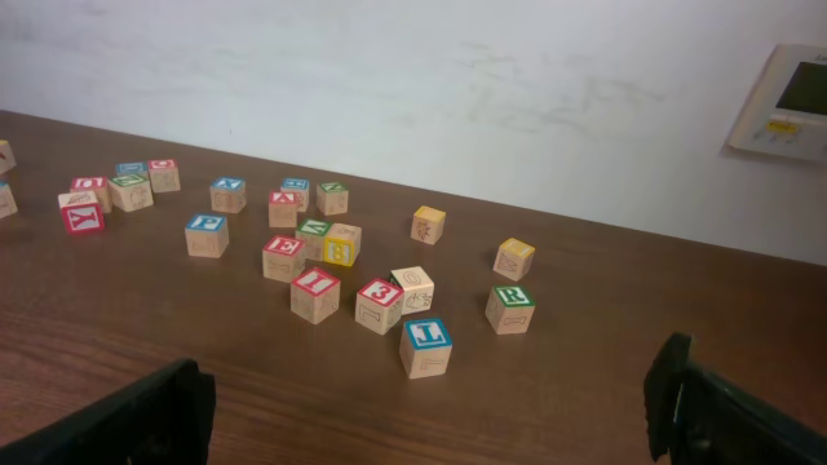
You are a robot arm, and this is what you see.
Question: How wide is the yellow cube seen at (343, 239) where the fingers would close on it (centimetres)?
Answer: approximately 3.5 cm

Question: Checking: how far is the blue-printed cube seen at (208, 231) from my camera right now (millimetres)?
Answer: approximately 396 mm

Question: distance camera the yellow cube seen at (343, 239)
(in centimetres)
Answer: approximately 42.0 cm

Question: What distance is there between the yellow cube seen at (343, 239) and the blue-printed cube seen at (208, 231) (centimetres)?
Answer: approximately 12.6 cm

